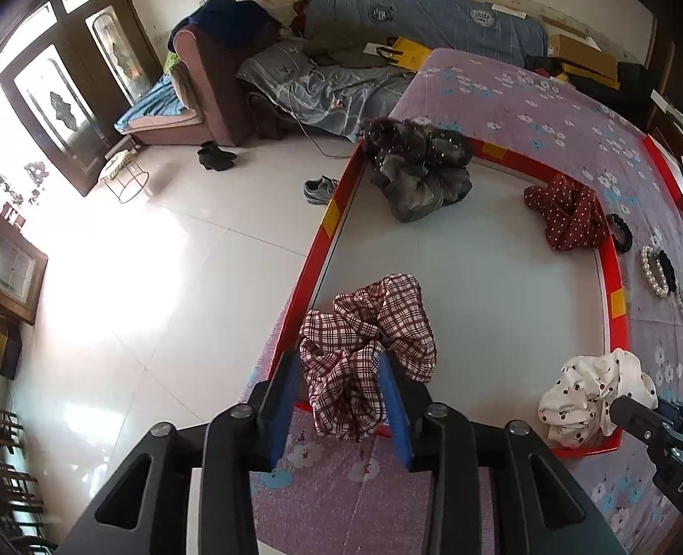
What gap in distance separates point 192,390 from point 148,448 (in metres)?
1.124

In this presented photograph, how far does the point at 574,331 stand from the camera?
162 mm

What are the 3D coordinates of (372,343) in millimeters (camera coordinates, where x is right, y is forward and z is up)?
(17, 146, -36)

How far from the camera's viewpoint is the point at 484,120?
0.301m

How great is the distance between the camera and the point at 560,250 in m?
0.190

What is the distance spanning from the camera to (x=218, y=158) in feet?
4.810

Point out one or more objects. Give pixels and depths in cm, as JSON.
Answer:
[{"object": "grey scrunchie", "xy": [419, 176], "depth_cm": 19.5}, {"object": "red dotted scrunchie", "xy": [567, 212], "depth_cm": 18.7}, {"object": "tiled floor", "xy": [141, 279], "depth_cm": 123.6}, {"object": "plaid scrunchie", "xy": [365, 342], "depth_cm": 14.9}, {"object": "red-rimmed white tray", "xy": [477, 275], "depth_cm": 19.1}]

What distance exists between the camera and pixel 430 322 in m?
0.178

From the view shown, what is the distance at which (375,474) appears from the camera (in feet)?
0.461

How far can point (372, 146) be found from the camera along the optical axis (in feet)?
0.681

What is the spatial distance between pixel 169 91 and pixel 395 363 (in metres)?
2.627

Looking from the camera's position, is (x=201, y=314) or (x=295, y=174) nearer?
(x=201, y=314)

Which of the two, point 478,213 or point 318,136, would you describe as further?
point 318,136

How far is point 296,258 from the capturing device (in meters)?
1.151

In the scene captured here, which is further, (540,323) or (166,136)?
(166,136)

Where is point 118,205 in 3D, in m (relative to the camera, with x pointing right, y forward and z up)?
(-1.792, 1.630, 0.601)

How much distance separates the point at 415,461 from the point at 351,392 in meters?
0.070

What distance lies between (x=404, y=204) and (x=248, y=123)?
69.49 inches
